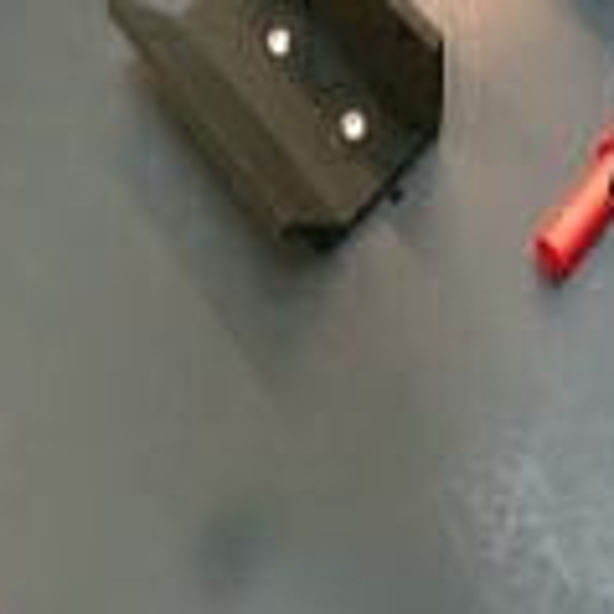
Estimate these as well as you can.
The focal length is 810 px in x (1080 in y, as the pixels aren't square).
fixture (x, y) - column 286, row 90
